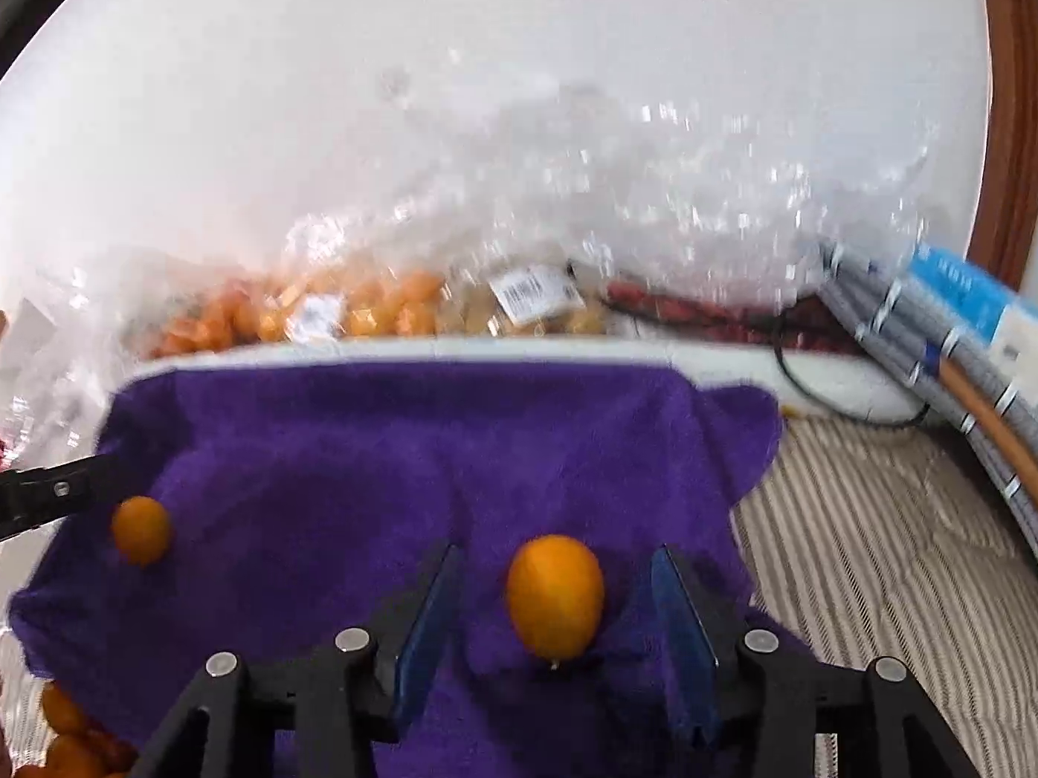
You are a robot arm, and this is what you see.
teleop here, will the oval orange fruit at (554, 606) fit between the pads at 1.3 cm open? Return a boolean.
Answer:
False
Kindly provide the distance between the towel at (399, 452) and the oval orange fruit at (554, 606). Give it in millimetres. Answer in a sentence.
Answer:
The direct distance between the towel at (399, 452) and the oval orange fruit at (554, 606) works out to 120 mm.
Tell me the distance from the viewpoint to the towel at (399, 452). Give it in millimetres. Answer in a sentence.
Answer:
Seen from the camera, the towel at (399, 452) lies at a depth of 213 mm.
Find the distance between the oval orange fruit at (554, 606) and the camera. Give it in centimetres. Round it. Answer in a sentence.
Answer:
The estimated depth of the oval orange fruit at (554, 606) from the camera is 13 cm.
